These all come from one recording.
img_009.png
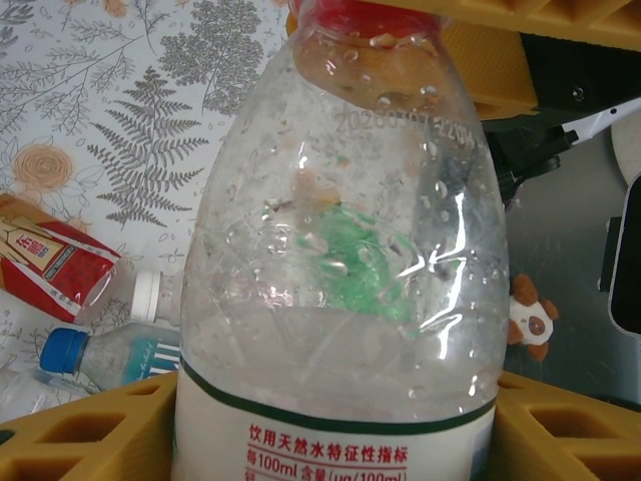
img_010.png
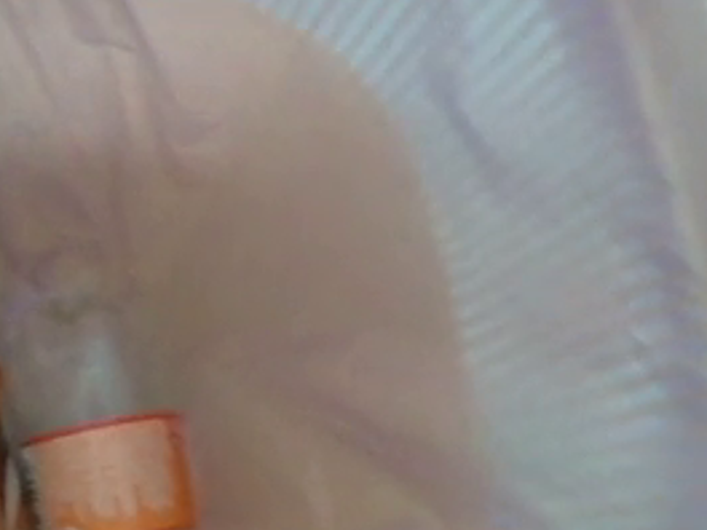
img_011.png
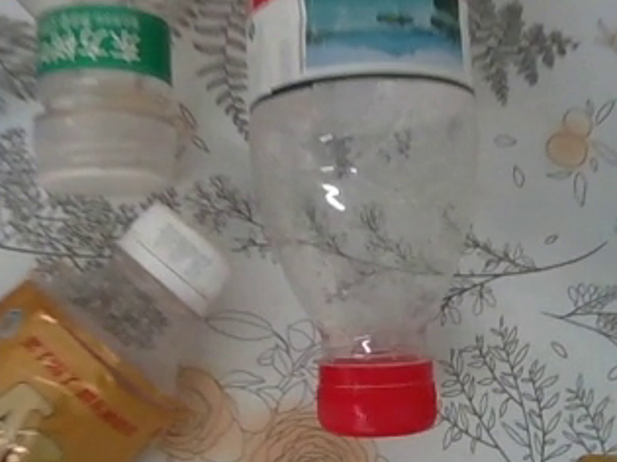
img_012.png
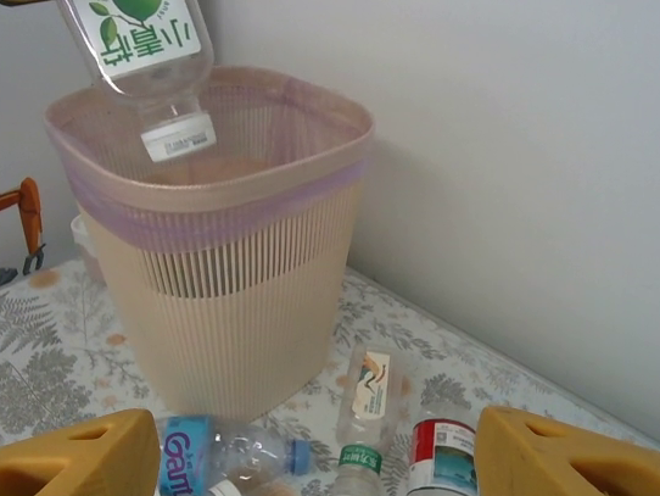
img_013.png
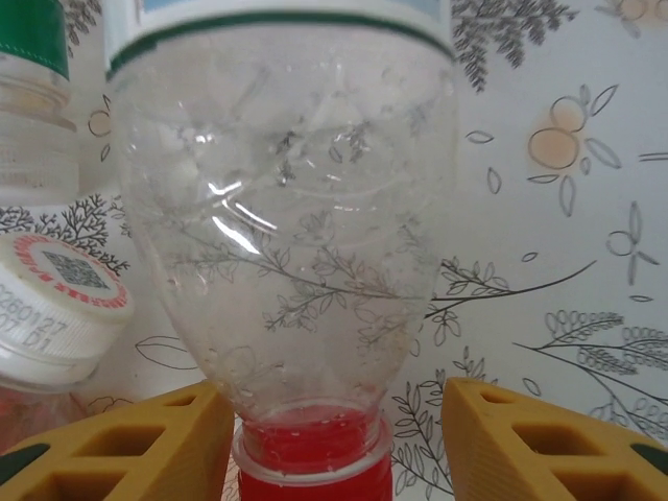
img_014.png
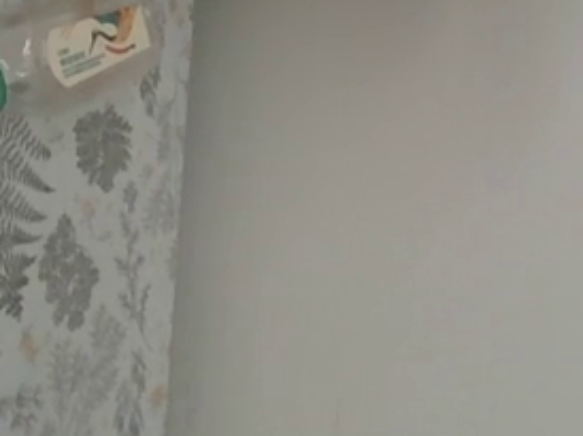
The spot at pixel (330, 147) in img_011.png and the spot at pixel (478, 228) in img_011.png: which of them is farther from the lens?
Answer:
spot at pixel (478, 228) in img_011.png
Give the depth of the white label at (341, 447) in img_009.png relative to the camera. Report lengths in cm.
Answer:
5.8
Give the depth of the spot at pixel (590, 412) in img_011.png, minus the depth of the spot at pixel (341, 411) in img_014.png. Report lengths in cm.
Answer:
-43.4
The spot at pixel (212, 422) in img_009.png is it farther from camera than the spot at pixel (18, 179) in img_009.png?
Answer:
no
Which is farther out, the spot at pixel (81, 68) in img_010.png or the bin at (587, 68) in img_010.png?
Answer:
spot at pixel (81, 68) in img_010.png
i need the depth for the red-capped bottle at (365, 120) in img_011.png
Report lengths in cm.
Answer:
19.0
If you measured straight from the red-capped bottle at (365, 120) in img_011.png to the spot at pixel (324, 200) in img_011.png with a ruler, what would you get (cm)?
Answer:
2.3
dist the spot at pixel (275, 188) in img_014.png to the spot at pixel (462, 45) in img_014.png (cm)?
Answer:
18.9
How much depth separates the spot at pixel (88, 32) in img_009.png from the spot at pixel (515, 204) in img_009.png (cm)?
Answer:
24.2
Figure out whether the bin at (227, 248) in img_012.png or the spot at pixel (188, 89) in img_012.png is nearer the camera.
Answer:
spot at pixel (188, 89) in img_012.png
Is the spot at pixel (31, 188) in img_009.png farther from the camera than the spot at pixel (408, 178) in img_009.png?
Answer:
yes
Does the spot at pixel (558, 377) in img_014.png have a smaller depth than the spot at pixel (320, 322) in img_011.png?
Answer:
no
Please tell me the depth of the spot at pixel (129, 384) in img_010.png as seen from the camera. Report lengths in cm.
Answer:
37.1
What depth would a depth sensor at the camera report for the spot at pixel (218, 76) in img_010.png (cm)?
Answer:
30.0
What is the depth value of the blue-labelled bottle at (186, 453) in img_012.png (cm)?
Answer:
41.8
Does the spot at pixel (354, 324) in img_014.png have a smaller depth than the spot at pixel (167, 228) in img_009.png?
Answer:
no
